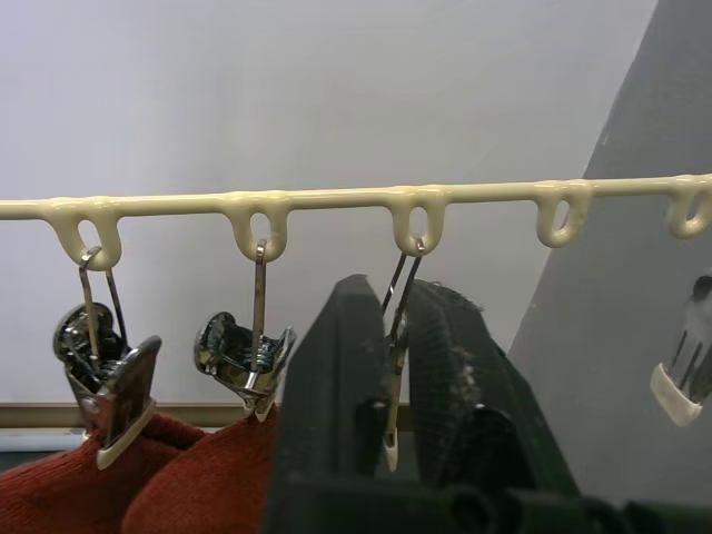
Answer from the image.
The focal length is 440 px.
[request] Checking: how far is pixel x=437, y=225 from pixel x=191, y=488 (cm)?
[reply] Best guess: 11.3 centimeters.
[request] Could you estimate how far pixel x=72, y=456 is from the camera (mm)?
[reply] Around 144 millimeters.
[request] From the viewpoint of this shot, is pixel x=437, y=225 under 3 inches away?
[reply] No
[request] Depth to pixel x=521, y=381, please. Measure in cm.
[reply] It's 7.1 centimeters away.
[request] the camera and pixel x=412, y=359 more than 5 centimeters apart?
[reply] Yes
